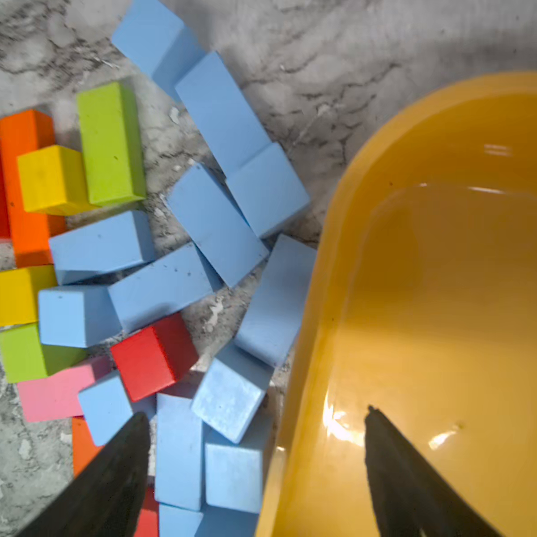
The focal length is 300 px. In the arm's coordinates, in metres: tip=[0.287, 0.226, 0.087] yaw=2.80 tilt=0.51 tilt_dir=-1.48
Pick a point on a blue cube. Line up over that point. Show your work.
Blue cube: pixel (230, 396)
Going straight down, the gripper lands at: (288, 365)
Offset right in the image: about -0.026 m
Offset up in the image: about -0.011 m
Image right, in the arm's axes = (cos(yaw), sin(yaw)) = (cos(2.80), sin(2.80)) = (-0.942, 0.335)
Image up, in the arm's axes = (-sin(yaw), cos(yaw)) = (-0.335, -0.942)
Move = offset right * image right + offset up * image up = -0.026 * (-0.942, 0.335) + (-0.011) * (-0.335, -0.942) = (0.028, 0.002) m
New position = tip + move = (0.287, 0.226) + (0.028, 0.002) = (0.315, 0.228) m
Distance to move = sqrt(0.028^2 + 0.002^2) = 0.028 m
Lined up before the move (within 0.02 m)? 0.028 >= 0.02, so no
